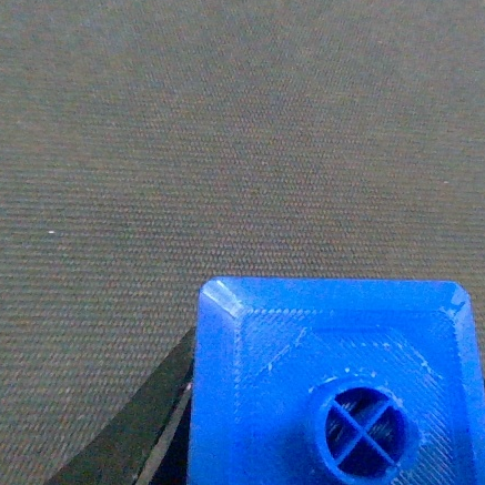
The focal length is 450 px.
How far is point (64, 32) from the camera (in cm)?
18.8
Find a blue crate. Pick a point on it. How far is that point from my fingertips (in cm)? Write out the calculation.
Where the fingertips would meet: at (319, 330), depth ≈ 10.0 cm
Blue crate: at (343, 382), depth ≈ 6.5 cm
Forward = object depth - fingertip depth = 6.5 - 10.0 = -3.5 cm
Right of the fingertips ≈ 0.1 cm
Down from the fingertips ≈ 0.0 cm
Total distance = √(forward² + right² + down²) = √((-3.5)² + 0.1² + 0.0²) = 3.5 cm
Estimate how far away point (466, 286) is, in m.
0.15
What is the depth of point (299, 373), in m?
0.07
